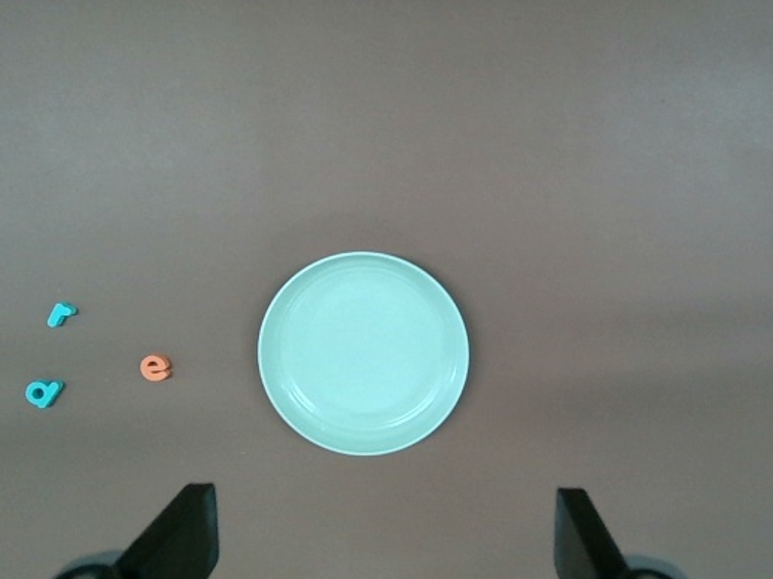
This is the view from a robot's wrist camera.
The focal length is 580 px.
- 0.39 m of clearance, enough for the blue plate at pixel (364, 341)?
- yes
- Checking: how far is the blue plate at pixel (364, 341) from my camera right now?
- 563 mm or so.
